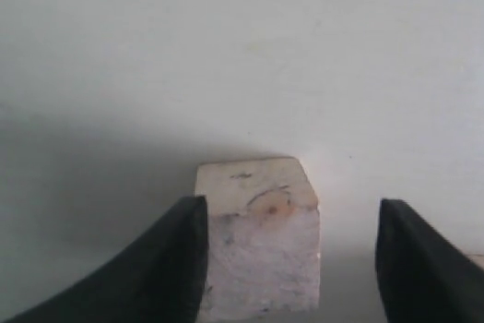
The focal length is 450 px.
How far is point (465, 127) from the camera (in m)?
0.187
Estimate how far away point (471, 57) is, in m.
0.179
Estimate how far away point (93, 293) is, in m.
0.073
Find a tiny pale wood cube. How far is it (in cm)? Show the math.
Position in the image: (263, 273)
Opposite edges: (256, 161), (260, 315)
Apparent span = √((260 − 256)² + (315 − 161)²) = 154 px
True span ≈ 5.2 cm
Depth = focal length × true span ÷ apparent span = 450 × 5.2 ÷ 154 = 15.2 cm
